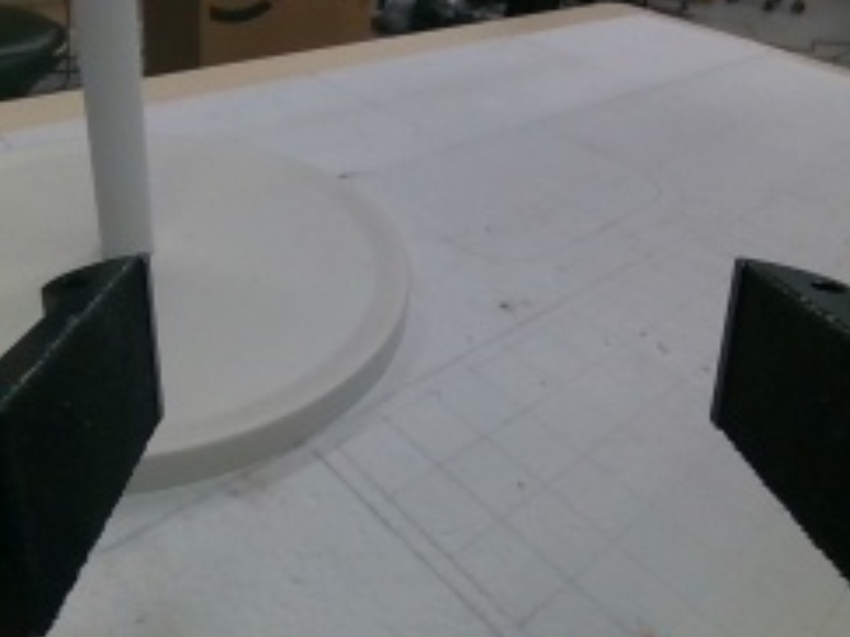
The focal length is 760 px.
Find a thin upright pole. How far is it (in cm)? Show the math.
Position in the image: (106, 54)
Edges: (76, 51), (142, 46)
Span in pixels = √((142 − 76)² + (51 − 46)²) = 66 px
Real span ≈ 2.0 cm
Distance from the camera = focal length × real span / span in pixels = 760 × 2.0 / 66 = 23.0 cm
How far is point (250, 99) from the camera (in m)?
0.472
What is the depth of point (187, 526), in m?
0.195
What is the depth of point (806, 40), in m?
3.217
